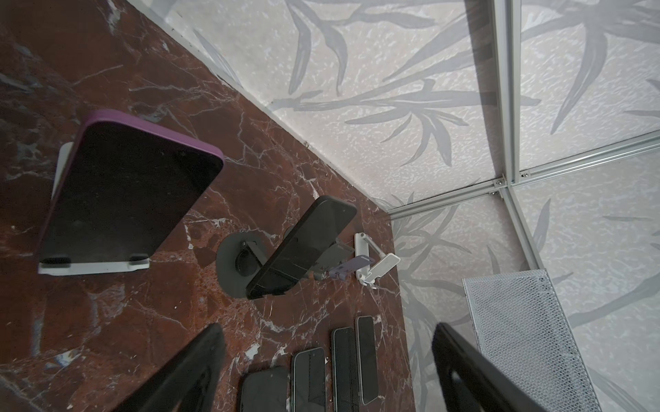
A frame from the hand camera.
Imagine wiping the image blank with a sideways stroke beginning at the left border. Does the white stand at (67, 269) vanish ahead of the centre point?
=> yes
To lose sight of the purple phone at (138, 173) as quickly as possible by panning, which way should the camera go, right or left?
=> right
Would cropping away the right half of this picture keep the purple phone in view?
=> yes
